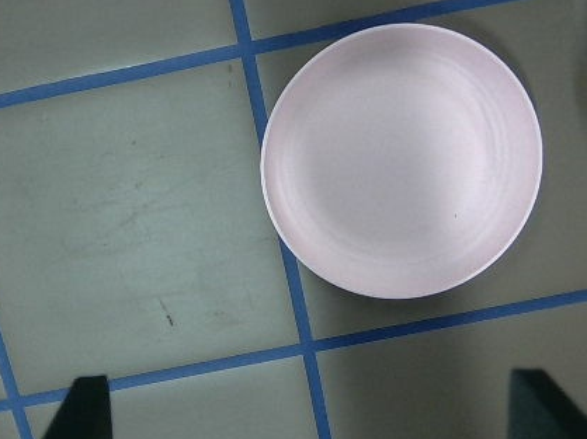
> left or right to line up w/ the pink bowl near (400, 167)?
right
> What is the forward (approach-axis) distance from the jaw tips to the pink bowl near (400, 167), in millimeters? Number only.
326
